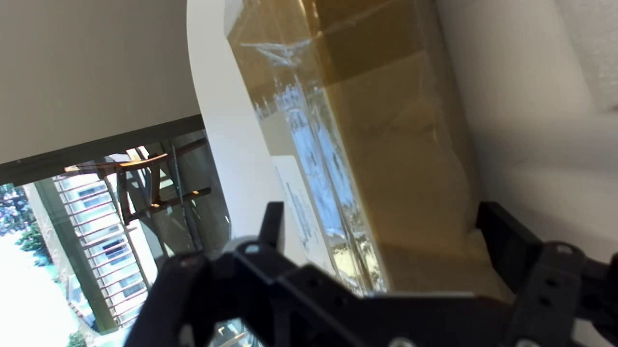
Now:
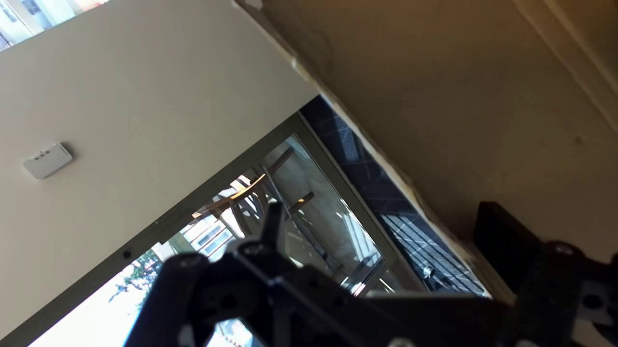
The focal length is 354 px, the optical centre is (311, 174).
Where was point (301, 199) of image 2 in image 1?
[196, 191]
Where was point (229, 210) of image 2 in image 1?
[114, 175]
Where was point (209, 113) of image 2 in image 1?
[117, 77]
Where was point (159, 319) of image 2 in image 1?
on the gripper
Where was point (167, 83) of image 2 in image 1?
[82, 29]
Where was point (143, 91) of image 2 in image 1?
[49, 26]
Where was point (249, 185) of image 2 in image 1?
[146, 158]
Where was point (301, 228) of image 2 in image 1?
[188, 218]
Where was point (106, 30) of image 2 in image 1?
out of view
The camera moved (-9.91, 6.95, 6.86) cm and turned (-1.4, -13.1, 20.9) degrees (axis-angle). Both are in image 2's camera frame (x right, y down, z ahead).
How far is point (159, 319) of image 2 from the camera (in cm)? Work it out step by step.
Same point in image 1: it moves with the camera, so can't triangulate
Estimated depth ≈ 8.5 cm
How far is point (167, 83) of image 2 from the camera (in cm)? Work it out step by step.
Same point in image 1: (82, 29)
Lens distortion: small
Corrected for the turn = (82, 29) rotated by (1.4, 13.1, -20.9) degrees = (149, 105)
Parallax in y = 105 − 83 = 22 px
Pixels from centre = 105 − 174 = -69 px
Depth = (focal length × move down − pixels from centre × move ahead) ÷ parallax = (354 × 6.95 − (-69) × 6.86) ÷ 22 = (2460.3 − (-473.34)) ÷ 22 = 2933.64 ÷ 22 = 133.3 cm
